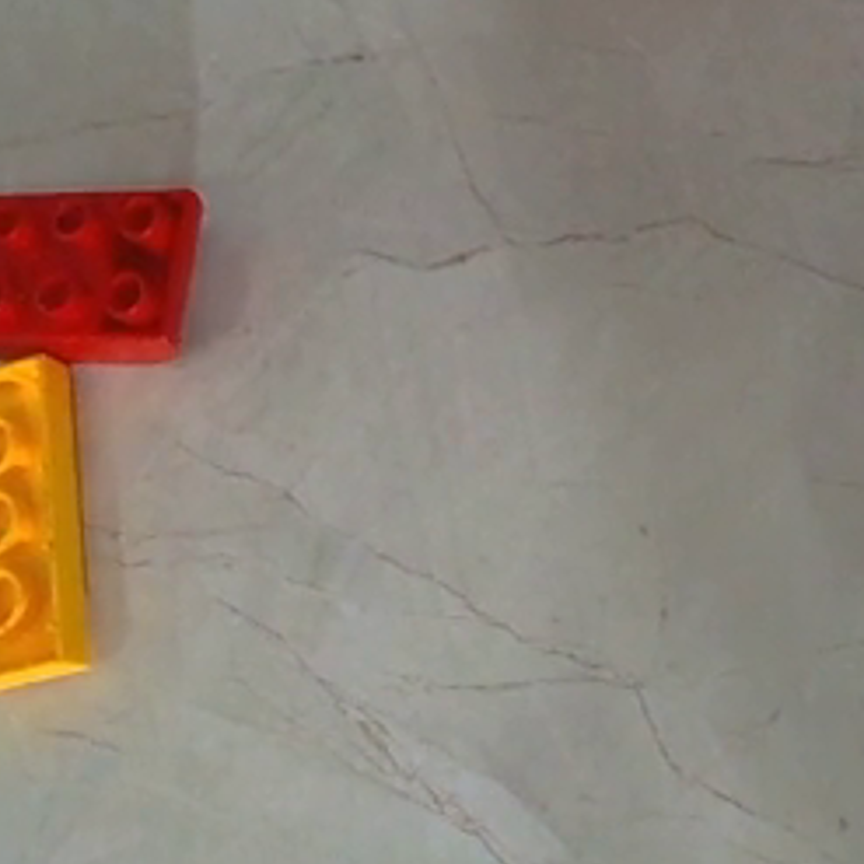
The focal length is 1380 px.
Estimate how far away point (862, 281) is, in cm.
24.5
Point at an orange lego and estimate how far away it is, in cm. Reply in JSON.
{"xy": [1, 519], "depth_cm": 27.7}
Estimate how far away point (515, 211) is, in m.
0.270
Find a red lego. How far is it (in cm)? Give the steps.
Position in the image: (71, 274)
Endpoints: (54, 194), (54, 355)
Apparent span = 355 − 194 = 161 px
Physical span ≈ 3.4 cm
Distance = focal length × physical span / apparent span = 1380 × 3.4 / 161 = 29.1 cm
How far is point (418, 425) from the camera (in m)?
0.263
